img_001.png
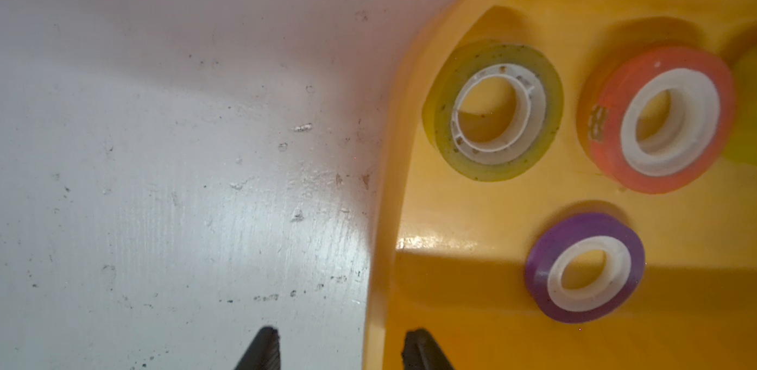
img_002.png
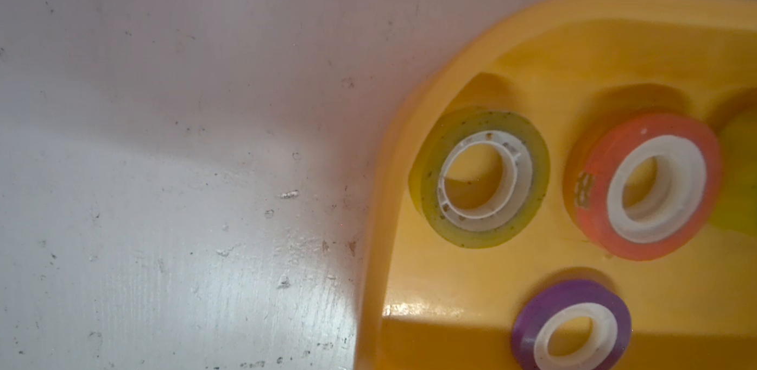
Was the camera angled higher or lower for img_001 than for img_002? Lower.
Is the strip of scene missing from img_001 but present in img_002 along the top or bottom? Top.
